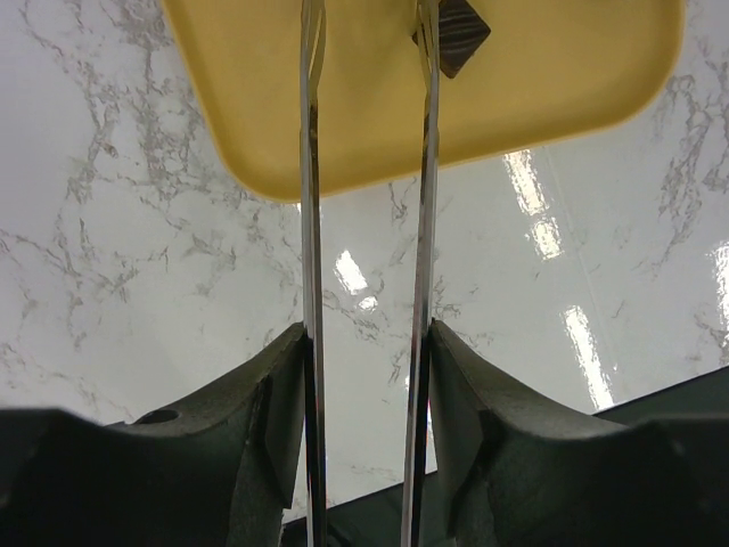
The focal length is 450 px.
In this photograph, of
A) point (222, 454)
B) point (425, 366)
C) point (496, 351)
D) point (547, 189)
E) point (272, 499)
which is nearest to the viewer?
point (222, 454)

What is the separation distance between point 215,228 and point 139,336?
0.09m

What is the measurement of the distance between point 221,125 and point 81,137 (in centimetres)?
7.5

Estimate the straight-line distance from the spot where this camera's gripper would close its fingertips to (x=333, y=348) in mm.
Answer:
141

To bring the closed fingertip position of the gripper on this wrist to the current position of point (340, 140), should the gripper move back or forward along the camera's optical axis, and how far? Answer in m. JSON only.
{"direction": "forward", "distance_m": 0.077}

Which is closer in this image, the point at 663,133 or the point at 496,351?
the point at 663,133

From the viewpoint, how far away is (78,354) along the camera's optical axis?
0.932ft

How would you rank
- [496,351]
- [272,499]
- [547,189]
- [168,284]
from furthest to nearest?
[496,351] → [168,284] → [547,189] → [272,499]

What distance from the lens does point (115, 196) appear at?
239 mm

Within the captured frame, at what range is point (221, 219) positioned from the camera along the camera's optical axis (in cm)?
24.6

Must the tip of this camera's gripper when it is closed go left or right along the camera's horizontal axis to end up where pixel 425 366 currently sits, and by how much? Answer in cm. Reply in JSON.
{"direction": "right", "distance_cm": 1.8}

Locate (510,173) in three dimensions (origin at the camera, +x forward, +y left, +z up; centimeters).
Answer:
(23.9, -7.5, 5.4)

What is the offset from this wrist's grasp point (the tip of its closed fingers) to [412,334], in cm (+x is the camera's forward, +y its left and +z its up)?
(11.2, -2.6, -1.6)

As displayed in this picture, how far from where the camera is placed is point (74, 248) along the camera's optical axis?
25.2cm

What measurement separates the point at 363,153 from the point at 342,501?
0.891 ft

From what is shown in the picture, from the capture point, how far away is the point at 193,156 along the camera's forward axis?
0.23m

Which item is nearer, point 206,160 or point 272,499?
point 272,499

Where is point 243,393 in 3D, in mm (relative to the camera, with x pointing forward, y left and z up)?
(86, 25, -23)

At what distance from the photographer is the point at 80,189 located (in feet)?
0.78

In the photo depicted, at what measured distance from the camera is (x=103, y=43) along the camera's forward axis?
0.21m

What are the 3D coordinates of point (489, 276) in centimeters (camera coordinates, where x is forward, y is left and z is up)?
(26.5, -7.0, -0.1)

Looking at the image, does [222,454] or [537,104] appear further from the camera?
[537,104]

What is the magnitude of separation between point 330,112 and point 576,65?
0.12 m

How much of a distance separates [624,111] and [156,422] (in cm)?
23.9

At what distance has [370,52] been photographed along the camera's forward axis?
20.9cm

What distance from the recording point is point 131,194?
0.24 metres

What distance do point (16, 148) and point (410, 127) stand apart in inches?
7.96
